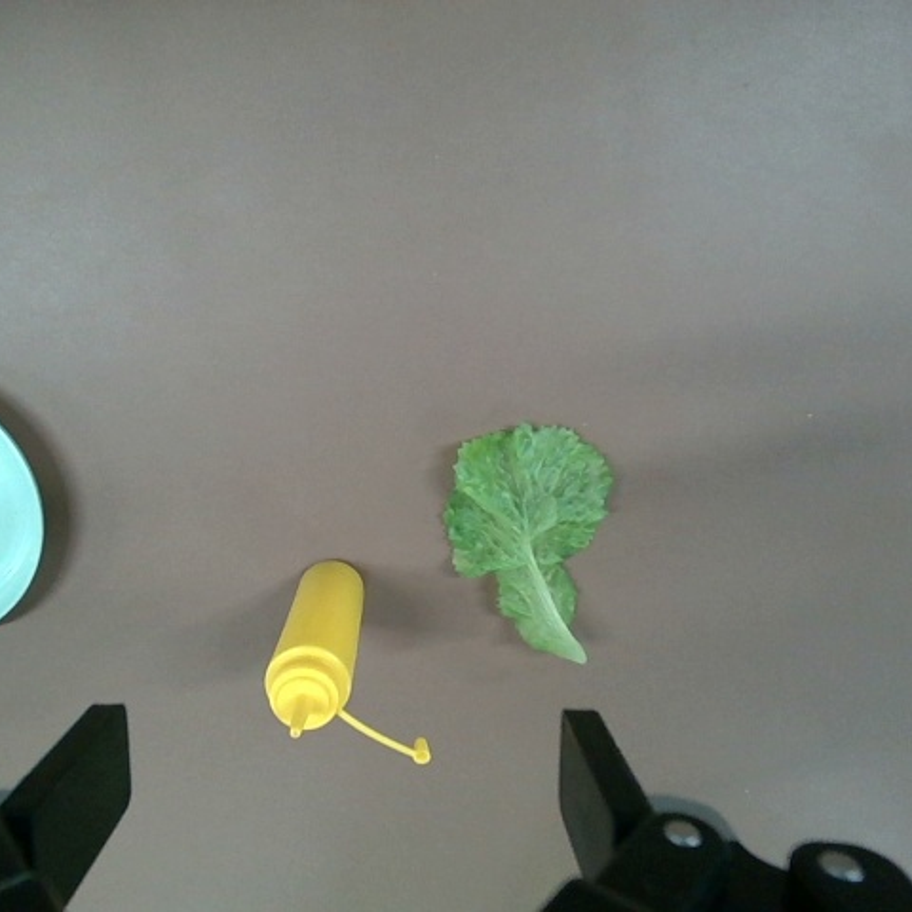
Is the gripper's right side, from the camera's view, the side facing the green lettuce leaf?
yes
If a pointer landed on the yellow squeeze bottle at (308, 679) when it was meant for the green lettuce leaf, which direction would correct it, right or left?
right
